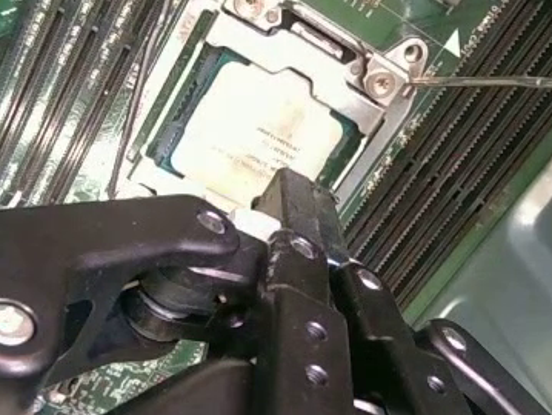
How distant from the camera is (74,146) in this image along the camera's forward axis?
0.192 meters

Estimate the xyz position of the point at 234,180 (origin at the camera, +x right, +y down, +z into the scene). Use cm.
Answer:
(-1.3, -0.8, 19.6)

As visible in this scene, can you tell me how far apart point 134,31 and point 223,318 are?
104 millimetres

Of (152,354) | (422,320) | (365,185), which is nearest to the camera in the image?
(152,354)

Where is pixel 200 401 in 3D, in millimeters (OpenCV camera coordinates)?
(-10, 25, 77)

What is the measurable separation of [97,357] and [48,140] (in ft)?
0.358

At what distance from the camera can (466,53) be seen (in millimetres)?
195

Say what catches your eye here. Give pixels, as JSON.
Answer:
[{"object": "thin metal rod", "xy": [517, 80]}]

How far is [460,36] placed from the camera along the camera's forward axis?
0.193m

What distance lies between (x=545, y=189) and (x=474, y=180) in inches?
1.02

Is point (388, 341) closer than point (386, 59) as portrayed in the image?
Yes

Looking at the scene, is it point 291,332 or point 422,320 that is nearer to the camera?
point 291,332

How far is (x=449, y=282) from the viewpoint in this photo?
22.9 cm

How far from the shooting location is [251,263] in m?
0.121

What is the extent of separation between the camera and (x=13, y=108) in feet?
0.602

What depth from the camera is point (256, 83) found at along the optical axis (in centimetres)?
18.4

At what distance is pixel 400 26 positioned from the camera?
0.189 meters

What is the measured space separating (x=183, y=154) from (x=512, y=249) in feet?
0.382
